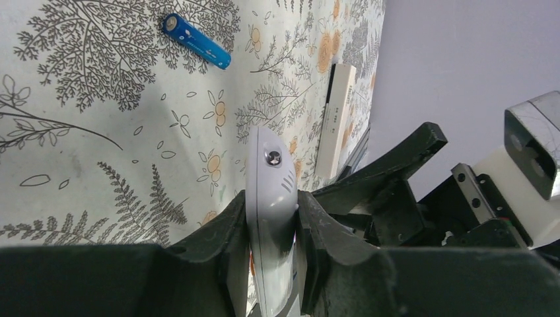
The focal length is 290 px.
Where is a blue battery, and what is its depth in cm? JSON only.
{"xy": [177, 28], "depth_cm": 13.0}
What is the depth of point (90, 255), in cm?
3.4
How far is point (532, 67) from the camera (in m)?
0.550
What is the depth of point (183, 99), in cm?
15.3
